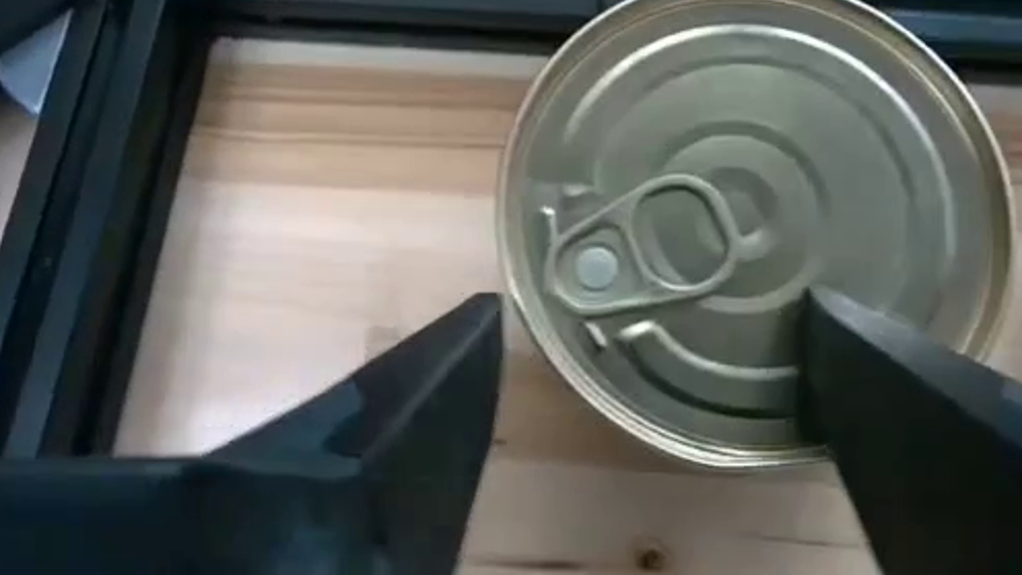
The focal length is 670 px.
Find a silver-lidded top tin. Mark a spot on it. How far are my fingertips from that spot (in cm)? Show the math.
Where the fingertips would meet: at (661, 327), depth ≈ 11.0 cm
Silver-lidded top tin: at (753, 159), depth ≈ 11.3 cm
Ahead = object depth - fingertip depth = 11.3 - 11.0 = 0.3 cm
Right of the fingertips ≈ 1.6 cm
Down from the fingertips ≈ -2.8 cm
Total distance = √(ahead² + right² + down²) = √(0.3² + 1.6² + (-2.8)²) = 3.2 cm
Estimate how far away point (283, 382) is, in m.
0.144
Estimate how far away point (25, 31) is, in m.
0.140
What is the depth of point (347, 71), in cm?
16.0
